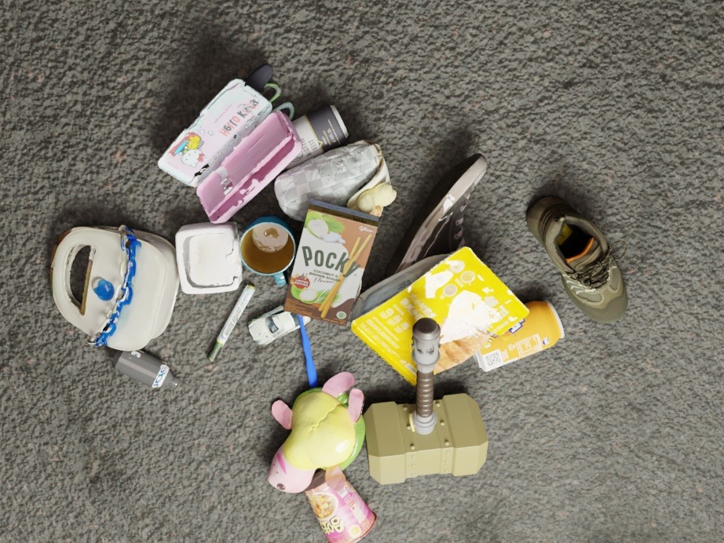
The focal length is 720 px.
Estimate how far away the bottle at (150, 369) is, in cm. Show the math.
Opposite edges: (116, 353), (178, 384)
Real span ≈ 11.3 cm
Apparent span = √((178 - 116)² + (384 - 353)²) = 69 px
Distance = focal length × real span / apparent span = 720 × 11.3 / 69 = 117.9 cm
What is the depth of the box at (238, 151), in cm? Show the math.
Opposite edges: (201, 204), (290, 119)
Real span ≈ 18.4 cm
Apparent span = √((290 - 201)² + (204 - 119)²) = 123 px
Distance = focal length × real span / apparent span = 720 × 18.4 / 123 = 107.7 cm
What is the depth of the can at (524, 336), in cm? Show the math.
Opposite edges: (474, 356), (560, 321)
Real span ≈ 15.1 cm
Apparent span = √((560 - 474)² + (356 - 321)²) = 93 px
Distance = focal length × real span / apparent span = 720 × 15.1 / 93 = 116.9 cm
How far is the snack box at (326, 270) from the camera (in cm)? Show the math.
Opposite edges: (345, 207), (316, 318)
Real span ≈ 17.0 cm
Apparent span = √((345 - 316)² + (318 - 207)²) = 115 px
Distance = focal length × real span / apparent span = 720 × 17.0 / 115 = 106.4 cm
